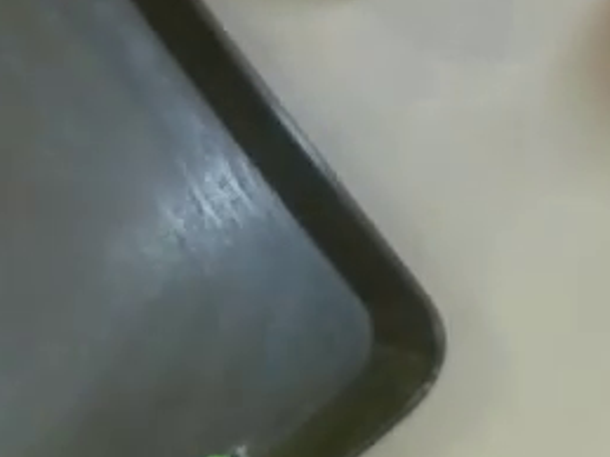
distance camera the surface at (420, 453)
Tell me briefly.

Depth: 35.0 cm.

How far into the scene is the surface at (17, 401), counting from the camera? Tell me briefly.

Looks like 30.8 cm.

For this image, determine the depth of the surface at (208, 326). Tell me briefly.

Close to 32.3 cm.

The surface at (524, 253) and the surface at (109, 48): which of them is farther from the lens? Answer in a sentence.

The surface at (524, 253) sits farther back.

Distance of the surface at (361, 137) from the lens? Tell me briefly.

Depth: 34.1 cm.

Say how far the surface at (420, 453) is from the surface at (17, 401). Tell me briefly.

Somewhere around 16.3 cm.

